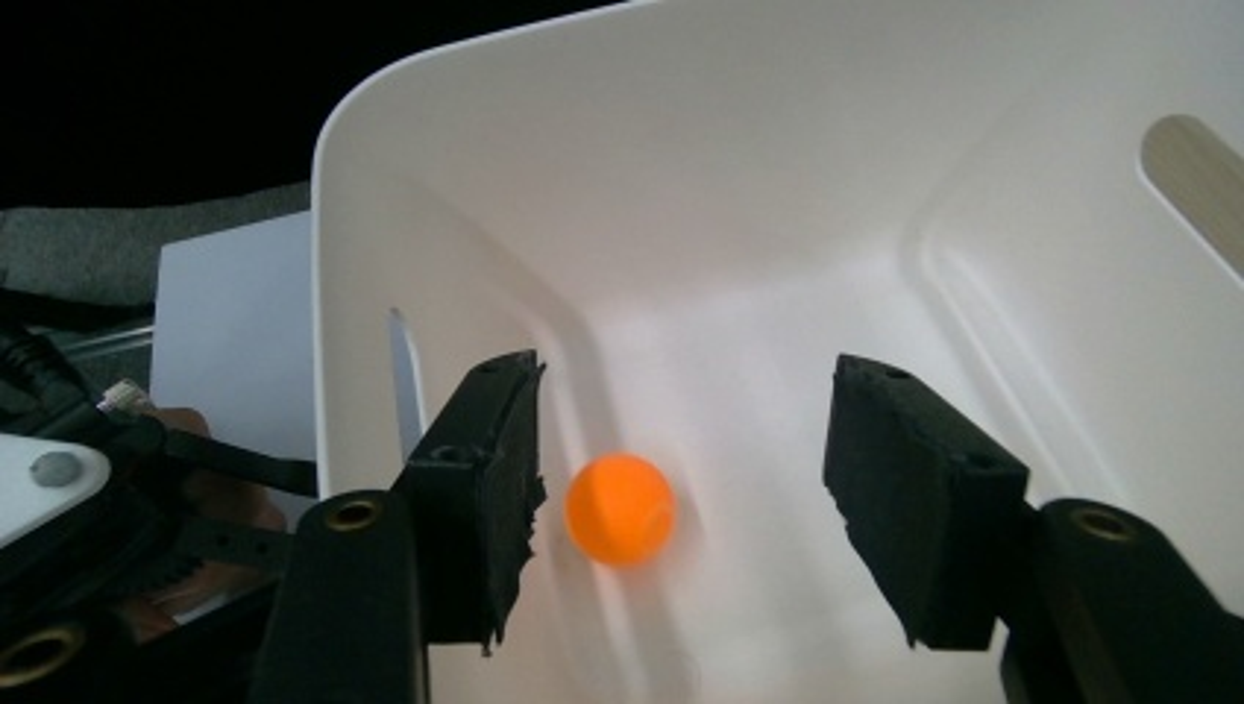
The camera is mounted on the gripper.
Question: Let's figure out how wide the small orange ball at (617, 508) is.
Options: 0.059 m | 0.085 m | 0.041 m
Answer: 0.041 m

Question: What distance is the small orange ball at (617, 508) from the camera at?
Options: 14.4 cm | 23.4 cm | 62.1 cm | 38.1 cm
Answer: 23.4 cm

